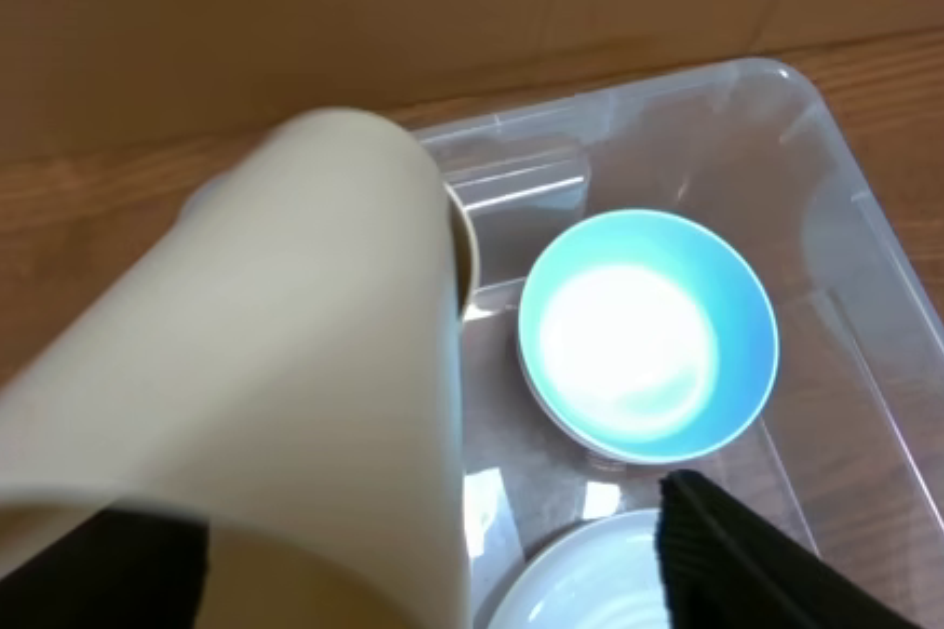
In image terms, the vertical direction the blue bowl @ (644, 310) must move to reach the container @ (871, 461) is down.
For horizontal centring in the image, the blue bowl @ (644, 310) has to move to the left.
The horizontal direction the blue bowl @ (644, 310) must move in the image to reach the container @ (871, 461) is right.
